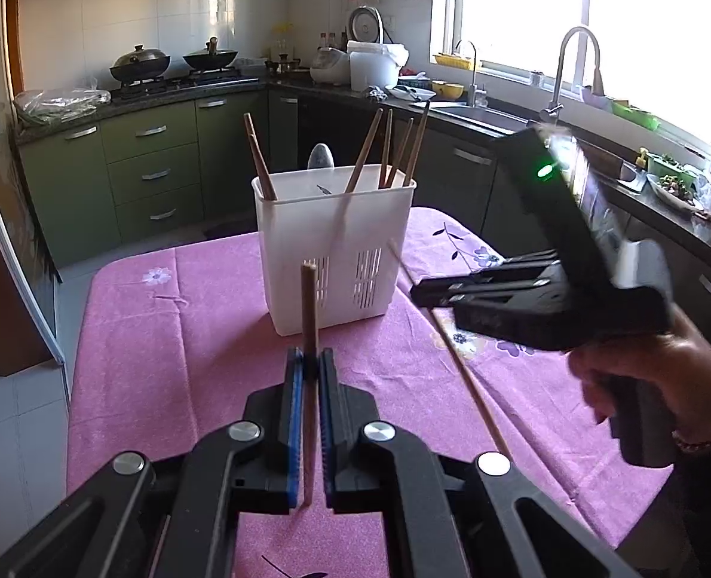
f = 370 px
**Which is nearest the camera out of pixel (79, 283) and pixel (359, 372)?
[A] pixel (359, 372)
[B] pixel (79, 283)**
[A] pixel (359, 372)

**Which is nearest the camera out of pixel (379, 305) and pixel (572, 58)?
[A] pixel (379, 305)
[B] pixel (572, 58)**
[A] pixel (379, 305)

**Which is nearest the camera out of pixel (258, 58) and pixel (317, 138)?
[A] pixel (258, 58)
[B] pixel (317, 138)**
[B] pixel (317, 138)

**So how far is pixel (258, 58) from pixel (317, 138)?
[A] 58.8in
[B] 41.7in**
[B] 41.7in

